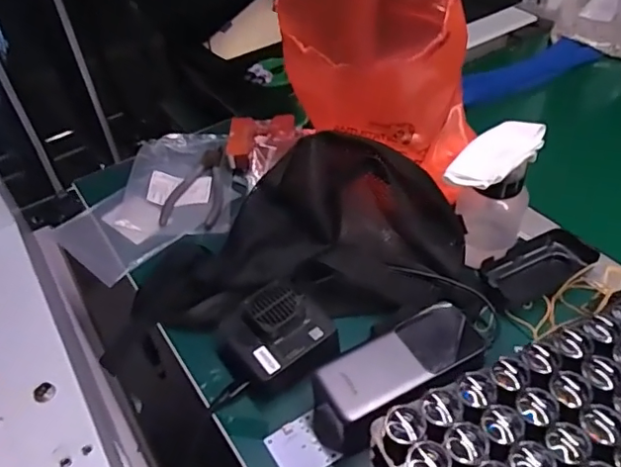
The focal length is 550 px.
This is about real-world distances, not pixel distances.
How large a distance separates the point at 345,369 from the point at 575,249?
0.261 meters

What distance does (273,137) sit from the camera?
0.661 m

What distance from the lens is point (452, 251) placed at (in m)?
0.511

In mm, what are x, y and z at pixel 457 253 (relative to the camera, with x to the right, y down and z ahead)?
(136, 19, 511)

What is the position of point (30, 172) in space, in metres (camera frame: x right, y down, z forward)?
(-0.663, -0.144, 1.304)

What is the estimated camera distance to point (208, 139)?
698mm

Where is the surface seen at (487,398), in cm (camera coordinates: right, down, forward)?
(10.1, 9.4, 31.5)

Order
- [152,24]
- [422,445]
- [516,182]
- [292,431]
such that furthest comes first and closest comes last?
[152,24], [516,182], [292,431], [422,445]

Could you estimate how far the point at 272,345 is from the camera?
44.6 cm

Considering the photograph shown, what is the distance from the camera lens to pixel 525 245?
1.738ft

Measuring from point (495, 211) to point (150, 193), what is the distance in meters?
0.372

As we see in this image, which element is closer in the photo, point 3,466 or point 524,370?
point 524,370

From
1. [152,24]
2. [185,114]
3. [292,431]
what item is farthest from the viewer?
[185,114]

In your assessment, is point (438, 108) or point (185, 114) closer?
point (438, 108)

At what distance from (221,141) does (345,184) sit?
246 mm

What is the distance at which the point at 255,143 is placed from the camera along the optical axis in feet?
2.142

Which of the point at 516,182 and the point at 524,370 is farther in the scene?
the point at 516,182

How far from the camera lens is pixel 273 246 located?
507 mm

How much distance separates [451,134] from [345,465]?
349mm

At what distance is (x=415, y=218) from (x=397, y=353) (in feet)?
0.487

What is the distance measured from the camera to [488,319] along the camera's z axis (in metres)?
0.488

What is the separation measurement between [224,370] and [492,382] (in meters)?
0.225

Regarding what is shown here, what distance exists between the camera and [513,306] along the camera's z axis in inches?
19.60
